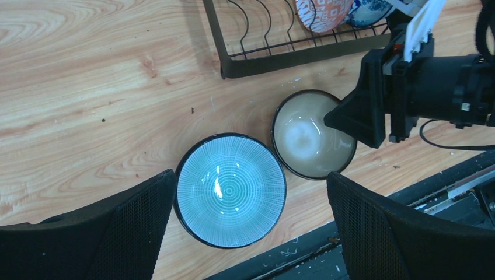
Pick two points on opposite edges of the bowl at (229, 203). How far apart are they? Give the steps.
True size ≈ 11.4 cm
Edges: (227, 248), (233, 133)
Apparent size = √((233 − 227)² + (248 − 133)²) = 115 px
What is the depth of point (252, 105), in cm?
35.7
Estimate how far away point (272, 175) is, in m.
0.27
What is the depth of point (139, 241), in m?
0.10
